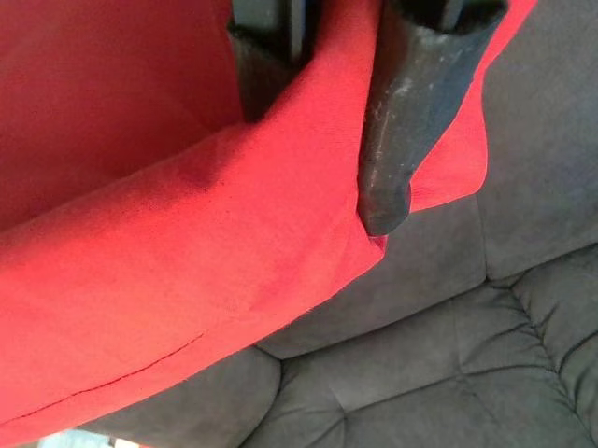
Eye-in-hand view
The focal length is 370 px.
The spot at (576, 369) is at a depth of 60 centimetres.
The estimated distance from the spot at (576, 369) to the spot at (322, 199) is 75 centimetres.
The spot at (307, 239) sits 7 centimetres from the camera.
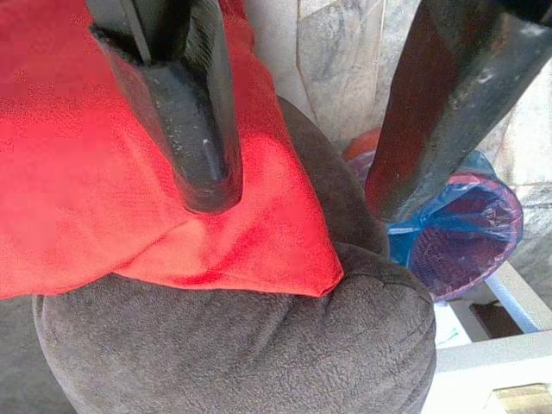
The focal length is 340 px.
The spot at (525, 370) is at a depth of 61 centimetres.
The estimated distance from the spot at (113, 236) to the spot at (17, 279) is 5 centimetres.
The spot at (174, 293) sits 17 centimetres from the camera.
